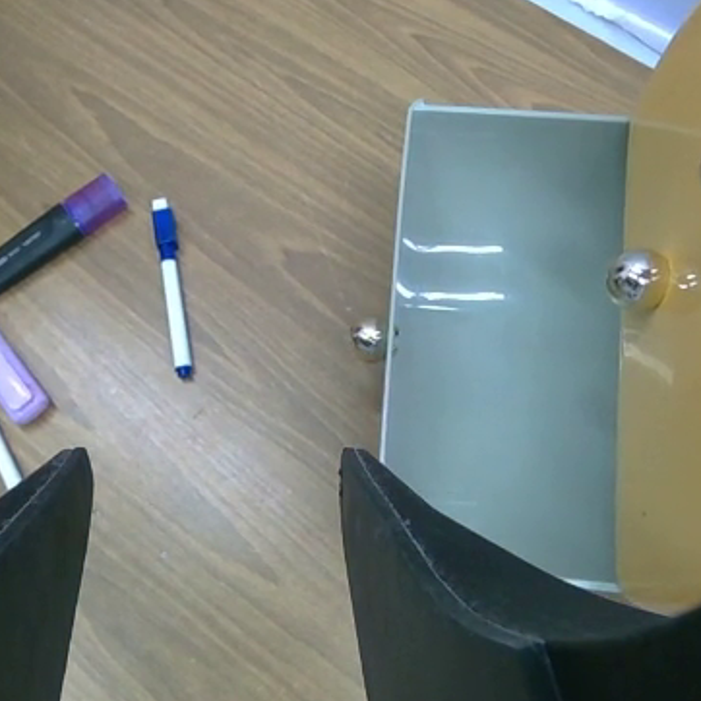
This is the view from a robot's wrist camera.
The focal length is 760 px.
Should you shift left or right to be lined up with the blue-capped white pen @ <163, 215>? left
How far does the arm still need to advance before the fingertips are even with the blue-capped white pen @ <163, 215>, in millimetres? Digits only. 279
